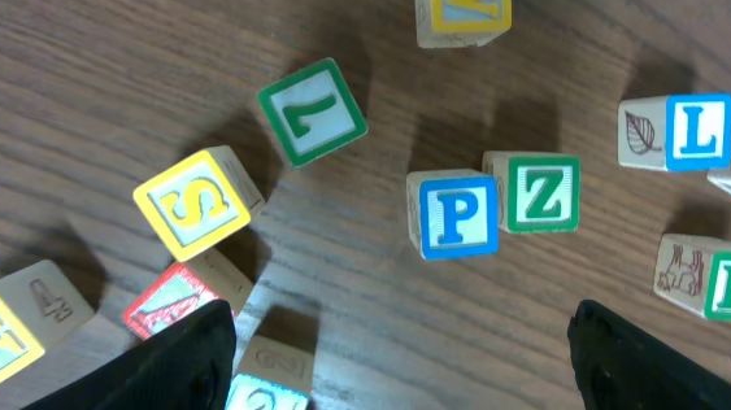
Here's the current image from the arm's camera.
Q1. how wide is the green-R wooden cube located at (308, 103), more than 0.017 meters?
A1. Yes.

Q2. Let's figure out how wide the yellow cube located at (201, 201) is.
A2. 0.036 meters.

Q3. Tell me the distance from the viewpoint to the blue-lettered cube located at (674, 126).
A3. 0.167 meters.

Q4. From where this photo was taken, how far away is the yellow cube located at (201, 201)?
A4. 0.145 meters.

